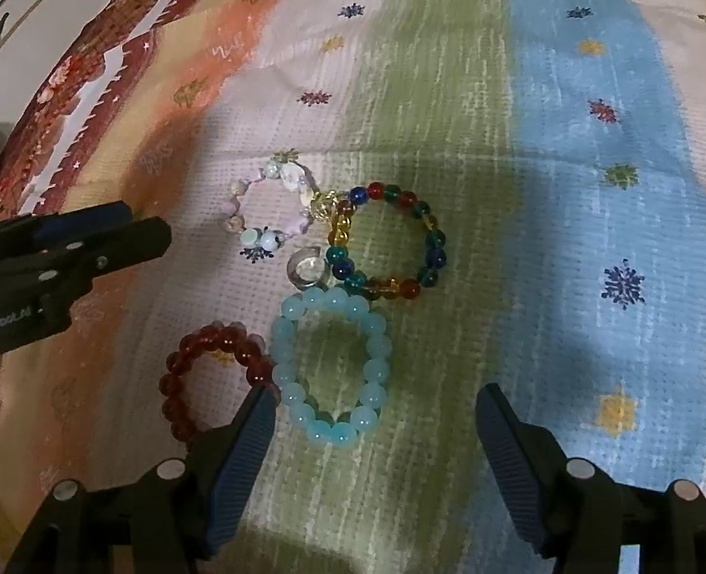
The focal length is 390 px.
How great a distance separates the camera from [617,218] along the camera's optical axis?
6.29 inches

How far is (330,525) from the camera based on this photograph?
15.4 cm

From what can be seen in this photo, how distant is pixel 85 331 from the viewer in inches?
9.28

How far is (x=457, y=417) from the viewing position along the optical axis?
0.511 ft

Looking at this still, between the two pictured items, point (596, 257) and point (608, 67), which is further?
point (608, 67)

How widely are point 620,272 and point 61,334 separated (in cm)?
37.0

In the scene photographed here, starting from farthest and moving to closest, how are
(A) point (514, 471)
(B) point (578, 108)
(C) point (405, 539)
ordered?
(B) point (578, 108), (C) point (405, 539), (A) point (514, 471)

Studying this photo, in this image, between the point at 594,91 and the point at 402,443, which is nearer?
the point at 402,443

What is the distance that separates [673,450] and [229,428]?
6.99 inches

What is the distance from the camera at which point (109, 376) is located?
21.4cm

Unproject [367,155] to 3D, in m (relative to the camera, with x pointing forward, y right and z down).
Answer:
(0.216, 0.007, -0.075)

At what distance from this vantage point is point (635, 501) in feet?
0.199

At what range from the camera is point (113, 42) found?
452mm

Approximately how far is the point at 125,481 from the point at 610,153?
34.0 centimetres

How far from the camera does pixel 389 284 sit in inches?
7.31

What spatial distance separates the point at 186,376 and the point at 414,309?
0.131m

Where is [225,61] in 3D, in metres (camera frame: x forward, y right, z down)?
(0.304, -0.120, -0.207)
